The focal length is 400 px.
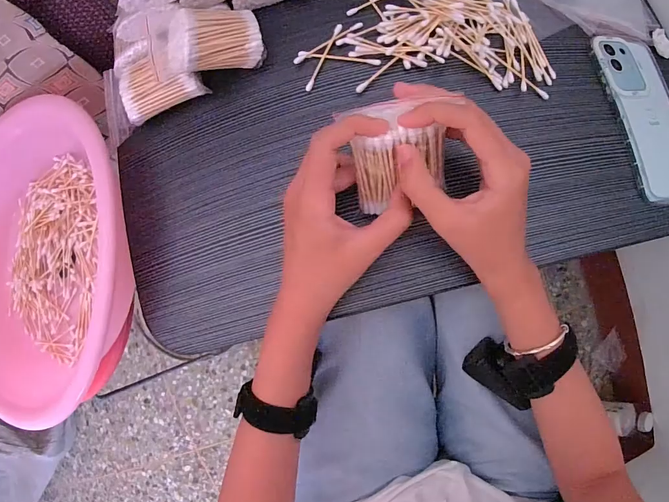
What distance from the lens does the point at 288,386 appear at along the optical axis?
0.862ft

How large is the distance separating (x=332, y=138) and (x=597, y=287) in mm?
730

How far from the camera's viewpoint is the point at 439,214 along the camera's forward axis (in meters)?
0.225

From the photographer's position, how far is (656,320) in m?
0.483

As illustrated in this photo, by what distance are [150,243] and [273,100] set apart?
0.528 ft

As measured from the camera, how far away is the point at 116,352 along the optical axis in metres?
0.388

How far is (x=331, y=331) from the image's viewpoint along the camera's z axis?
13.28 inches

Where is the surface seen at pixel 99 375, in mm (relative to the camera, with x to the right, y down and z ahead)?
(-274, 130, 380)

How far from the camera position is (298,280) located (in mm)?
253

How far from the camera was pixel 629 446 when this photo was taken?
0.560m

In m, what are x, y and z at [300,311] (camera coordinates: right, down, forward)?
(-0.022, 0.039, 0.256)

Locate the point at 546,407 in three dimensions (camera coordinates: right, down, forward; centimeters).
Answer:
(17.2, 12.3, 26.9)

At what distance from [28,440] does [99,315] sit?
29.39 inches

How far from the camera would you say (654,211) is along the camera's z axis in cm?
26.4

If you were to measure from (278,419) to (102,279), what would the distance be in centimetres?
17.9

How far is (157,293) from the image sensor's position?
0.322m
